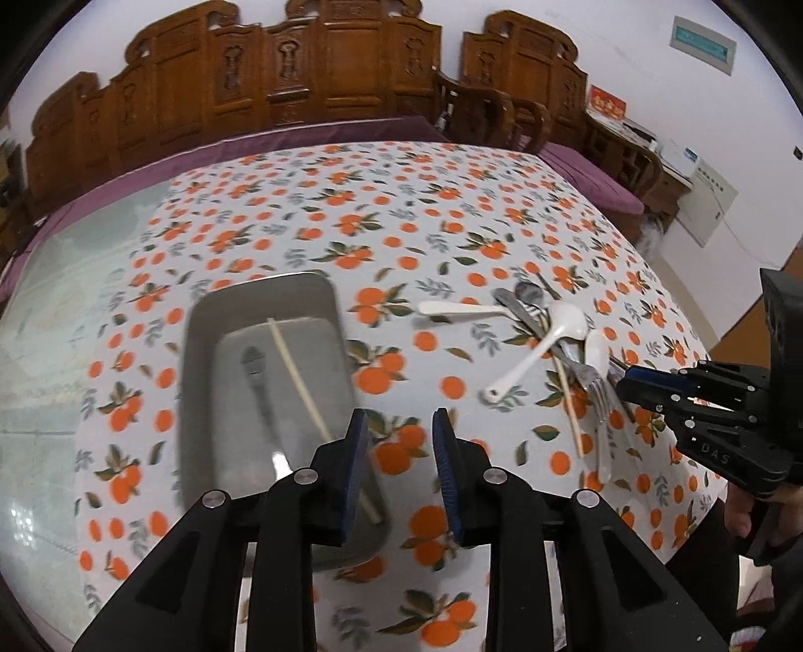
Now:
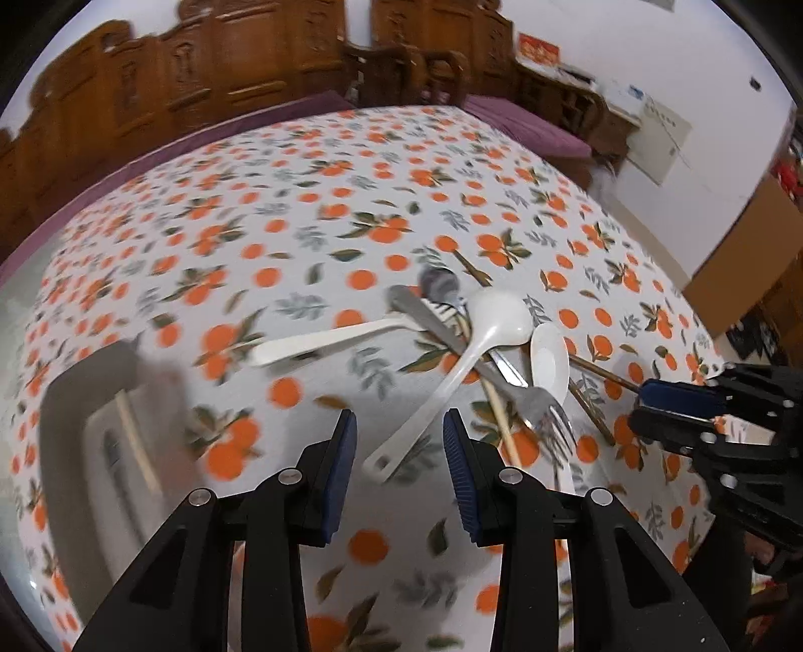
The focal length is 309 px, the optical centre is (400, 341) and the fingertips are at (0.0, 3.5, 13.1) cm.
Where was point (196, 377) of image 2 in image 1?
[351, 319]
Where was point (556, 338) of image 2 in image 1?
[603, 342]
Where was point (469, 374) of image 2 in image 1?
[546, 352]
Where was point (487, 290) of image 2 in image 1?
[560, 301]
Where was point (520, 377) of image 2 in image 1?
[577, 361]
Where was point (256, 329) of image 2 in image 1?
[402, 296]
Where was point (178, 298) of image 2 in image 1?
[328, 261]
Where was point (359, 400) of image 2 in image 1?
[477, 354]
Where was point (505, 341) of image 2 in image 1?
[570, 335]
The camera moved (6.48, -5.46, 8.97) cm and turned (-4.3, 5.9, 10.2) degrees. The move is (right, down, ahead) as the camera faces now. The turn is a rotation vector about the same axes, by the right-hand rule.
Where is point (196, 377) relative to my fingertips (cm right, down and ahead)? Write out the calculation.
Same point in image 1: (351, 319)
Lens distortion: too large to triangulate
Depth ≈ 18.1 cm
Right of the camera ≈ -14.3 cm
Down from the camera ≈ 2.5 cm
Offset = (right, down, depth) - fingertips = (-14.3, 2.5, 18.1) - (0.0, 3.5, 13.1) = (-14.3, -1.0, 5.0) cm
Between the fingers? no
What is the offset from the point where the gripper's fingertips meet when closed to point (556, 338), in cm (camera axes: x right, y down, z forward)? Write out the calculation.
Same point in image 1: (603, 342)
Lens distortion: too large to triangulate
Depth ≈ 20.1 cm
Right of the camera ≈ 11.1 cm
Down from the camera ≈ -0.2 cm
Offset = (right, down, depth) - fingertips = (11.1, -0.2, 20.1) - (0.0, 3.5, 13.1) = (11.1, -3.7, 7.0) cm
Between the fingers? no
